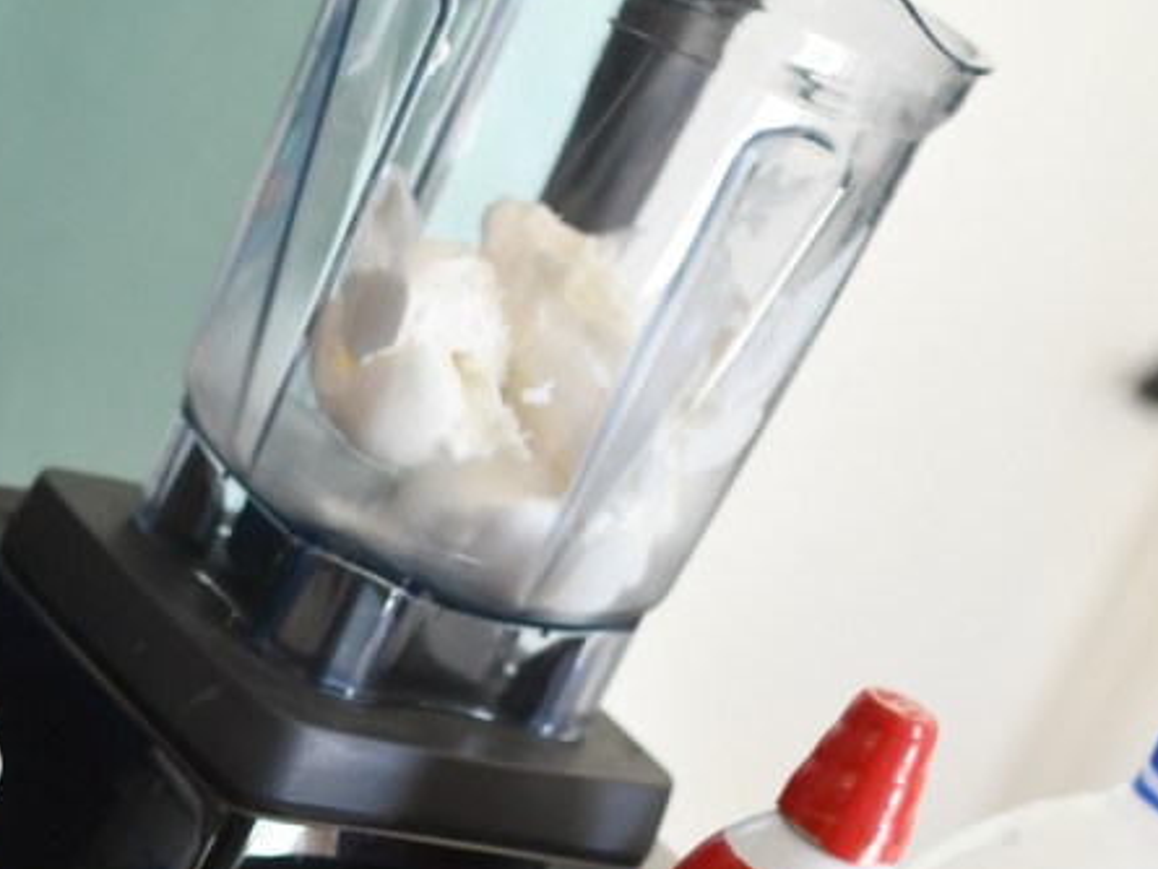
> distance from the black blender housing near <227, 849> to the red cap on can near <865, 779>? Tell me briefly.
Close to 159 mm.
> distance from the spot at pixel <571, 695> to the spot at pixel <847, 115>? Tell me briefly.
Close to 173 mm.
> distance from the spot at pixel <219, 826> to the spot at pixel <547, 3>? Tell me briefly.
Close to 242 mm.
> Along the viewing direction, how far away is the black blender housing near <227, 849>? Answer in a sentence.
The black blender housing near <227, 849> sits about 943 mm away.
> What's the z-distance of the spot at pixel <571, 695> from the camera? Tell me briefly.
Around 1044 mm.
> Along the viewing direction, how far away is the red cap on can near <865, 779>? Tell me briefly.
Looks like 942 mm.
